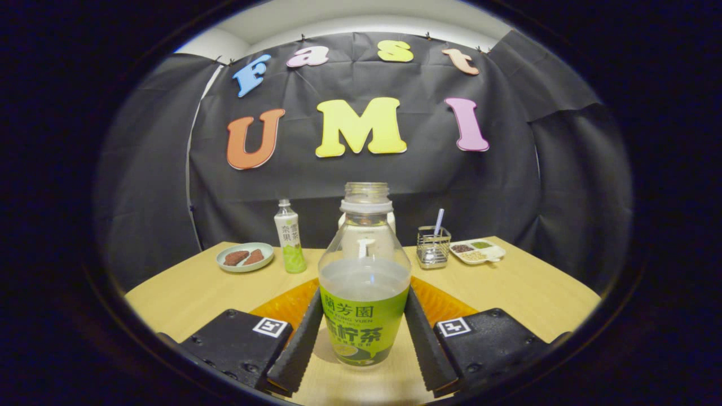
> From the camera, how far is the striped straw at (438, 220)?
~49.3 cm
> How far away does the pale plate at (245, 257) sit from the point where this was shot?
~46.0 cm
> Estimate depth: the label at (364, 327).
~9.2 cm
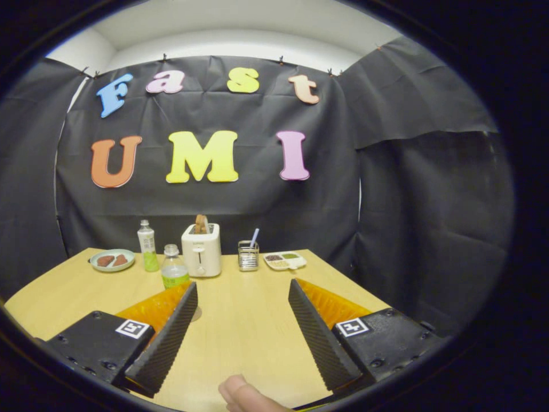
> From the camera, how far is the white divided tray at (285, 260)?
~69.8 cm
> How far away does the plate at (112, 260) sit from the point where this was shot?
~48.3 cm
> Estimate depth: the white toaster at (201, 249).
~53.6 cm
